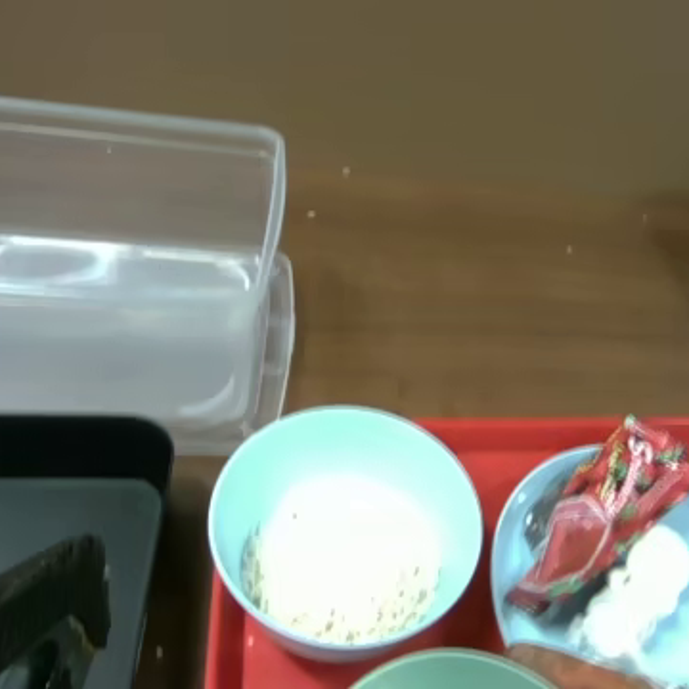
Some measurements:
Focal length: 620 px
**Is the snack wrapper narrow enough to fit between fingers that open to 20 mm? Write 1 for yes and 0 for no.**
0

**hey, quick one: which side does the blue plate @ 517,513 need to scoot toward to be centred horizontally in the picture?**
Left.

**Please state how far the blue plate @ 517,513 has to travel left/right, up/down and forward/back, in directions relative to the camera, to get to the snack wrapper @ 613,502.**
Right: 49 mm, up: 7 mm and back: 5 mm.

